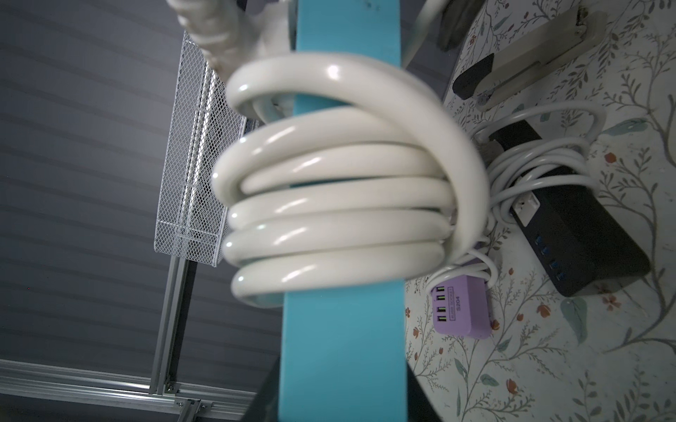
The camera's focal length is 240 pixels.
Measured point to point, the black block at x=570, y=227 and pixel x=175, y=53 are 62 centimeters apart.
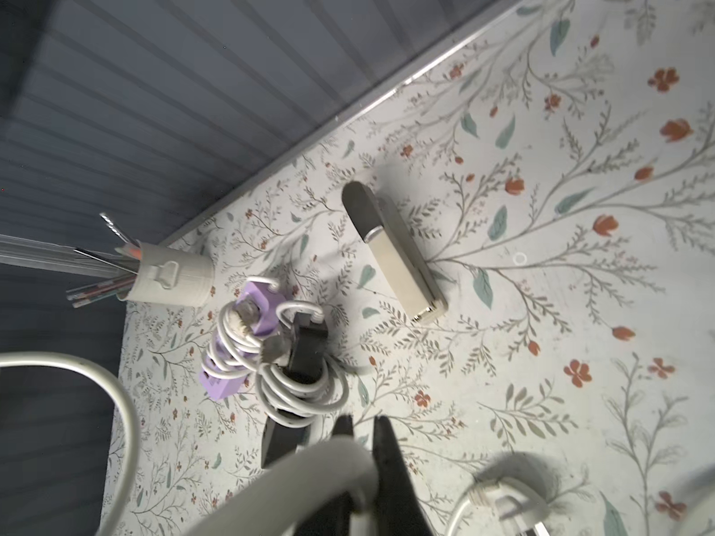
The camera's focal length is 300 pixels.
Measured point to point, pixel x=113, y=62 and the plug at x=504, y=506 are 55 centimeters apart.
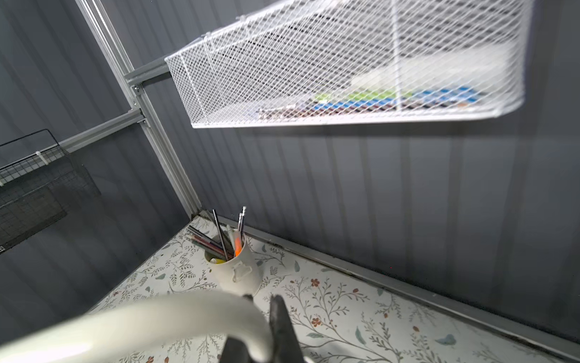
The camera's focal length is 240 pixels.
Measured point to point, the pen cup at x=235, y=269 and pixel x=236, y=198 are 27 centimeters apart.
